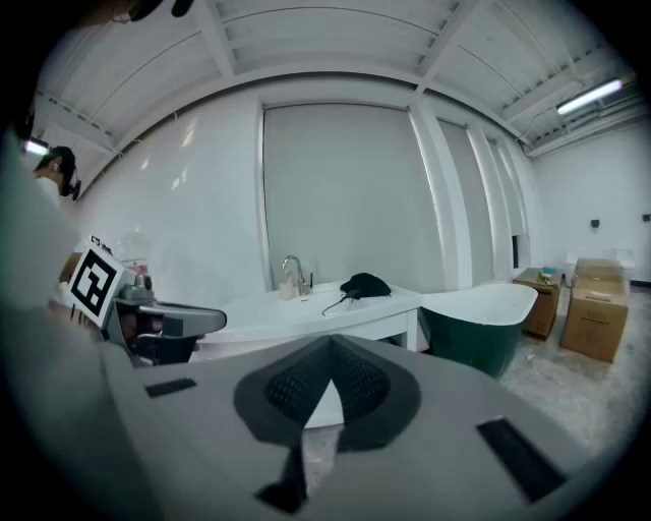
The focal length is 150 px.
- Looking at this photo, what's the depth of point x=380, y=322 (cm)? Digits only.
= 56.7
- Straight-line distance, point x=380, y=322 to point x=461, y=253 (cm)? Digits only.
= 119.0
- what depth is point x=276, y=249 at
(in cm) Digits only.
= 113.6
- From where this photo was taken, how far away is point x=425, y=262 (cm)? Digits only.
= 129.8
- If I drew a straight line from point x=276, y=249 to point x=462, y=245, how long would it be (cm)? Digits only.
= 162.0
